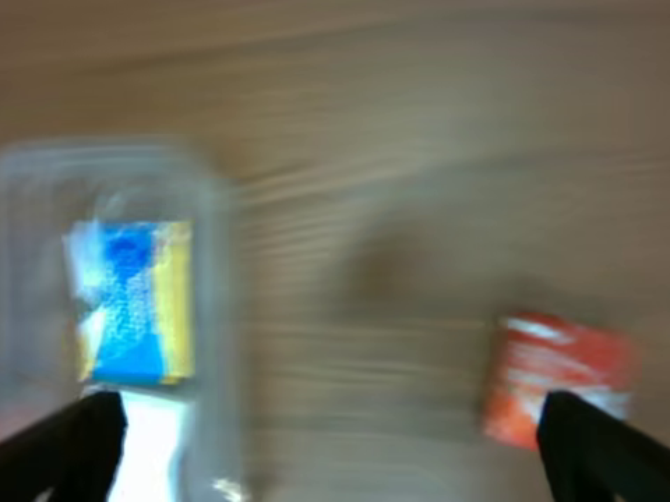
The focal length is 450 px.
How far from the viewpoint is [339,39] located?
1.071 ft

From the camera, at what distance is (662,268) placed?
0.306 metres

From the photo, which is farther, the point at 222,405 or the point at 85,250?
the point at 222,405

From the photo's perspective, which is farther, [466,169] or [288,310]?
[288,310]

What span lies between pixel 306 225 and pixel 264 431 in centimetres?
16.3

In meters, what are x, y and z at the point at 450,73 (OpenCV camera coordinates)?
(0.081, -0.125, 0.317)

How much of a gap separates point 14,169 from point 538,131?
40.9cm

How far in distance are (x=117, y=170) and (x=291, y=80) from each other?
15.5 centimetres

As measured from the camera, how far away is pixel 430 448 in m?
0.334

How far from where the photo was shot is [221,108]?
34.1cm

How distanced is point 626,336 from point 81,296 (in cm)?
38.3

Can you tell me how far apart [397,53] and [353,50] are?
3.1cm

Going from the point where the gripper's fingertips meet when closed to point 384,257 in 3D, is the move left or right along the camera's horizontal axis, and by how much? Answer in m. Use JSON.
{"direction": "right", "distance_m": 0.038}

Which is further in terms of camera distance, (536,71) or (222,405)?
(222,405)

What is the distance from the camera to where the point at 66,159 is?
360 millimetres

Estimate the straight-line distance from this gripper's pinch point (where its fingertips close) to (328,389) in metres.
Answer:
0.256

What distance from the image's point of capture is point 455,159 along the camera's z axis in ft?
1.051

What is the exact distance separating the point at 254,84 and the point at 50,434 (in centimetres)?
30.7

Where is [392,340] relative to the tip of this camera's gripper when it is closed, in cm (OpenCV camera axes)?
(4.5, 3.1, 23.8)

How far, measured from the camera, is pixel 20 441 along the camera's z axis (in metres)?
0.068

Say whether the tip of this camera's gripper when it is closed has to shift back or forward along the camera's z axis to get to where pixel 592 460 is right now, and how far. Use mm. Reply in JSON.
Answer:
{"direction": "back", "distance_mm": 18}

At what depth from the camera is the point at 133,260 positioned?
31.5 cm

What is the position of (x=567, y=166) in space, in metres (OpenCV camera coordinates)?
(0.158, -0.058, 0.311)

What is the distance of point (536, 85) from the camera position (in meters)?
0.310

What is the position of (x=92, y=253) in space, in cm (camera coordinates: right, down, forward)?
(-17.4, 0.2, 32.0)
